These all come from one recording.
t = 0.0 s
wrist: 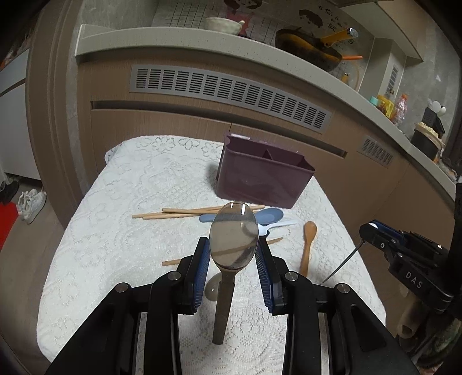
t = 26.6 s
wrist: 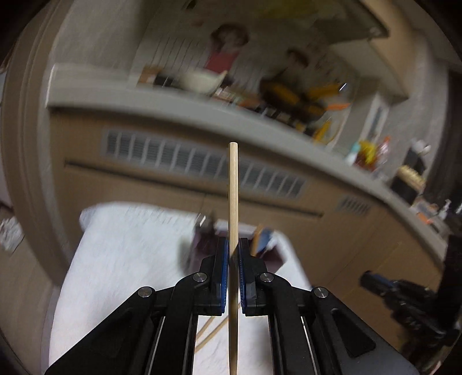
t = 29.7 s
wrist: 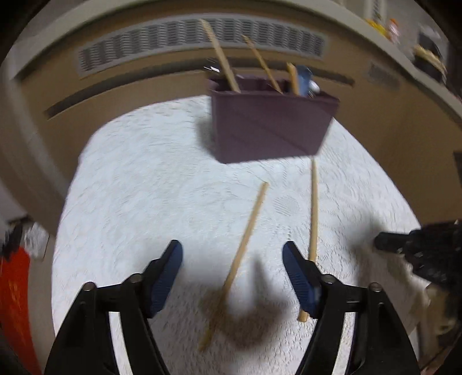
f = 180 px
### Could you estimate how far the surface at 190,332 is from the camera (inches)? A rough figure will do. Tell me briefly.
5 inches from the camera.

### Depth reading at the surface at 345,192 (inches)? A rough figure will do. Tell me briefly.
The camera is 9 inches from the surface at 345,192.

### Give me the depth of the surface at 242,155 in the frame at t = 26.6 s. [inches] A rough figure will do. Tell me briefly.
About 17 inches from the camera.

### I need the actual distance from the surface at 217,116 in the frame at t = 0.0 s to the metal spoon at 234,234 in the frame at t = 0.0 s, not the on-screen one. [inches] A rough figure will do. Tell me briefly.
About 16 inches apart.

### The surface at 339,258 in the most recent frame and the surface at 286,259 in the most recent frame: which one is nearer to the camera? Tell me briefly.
the surface at 286,259 in the most recent frame

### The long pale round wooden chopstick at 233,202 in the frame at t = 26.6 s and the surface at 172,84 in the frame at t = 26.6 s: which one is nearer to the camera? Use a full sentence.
That would be the long pale round wooden chopstick at 233,202 in the frame at t = 26.6 s.

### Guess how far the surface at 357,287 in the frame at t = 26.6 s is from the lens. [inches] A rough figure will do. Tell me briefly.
Its depth is about 27 inches.

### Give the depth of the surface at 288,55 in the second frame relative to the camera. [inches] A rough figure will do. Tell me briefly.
30 inches or so.

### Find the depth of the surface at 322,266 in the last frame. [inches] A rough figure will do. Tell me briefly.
Its depth is about 6 inches.

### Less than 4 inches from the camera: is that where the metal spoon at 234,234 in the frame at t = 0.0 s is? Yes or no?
No

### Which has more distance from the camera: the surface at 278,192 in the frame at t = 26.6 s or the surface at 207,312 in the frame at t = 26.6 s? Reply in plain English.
Farther: the surface at 278,192 in the frame at t = 26.6 s

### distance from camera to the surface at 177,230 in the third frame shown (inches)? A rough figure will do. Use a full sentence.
The surface at 177,230 in the third frame shown sits about 7 inches away.

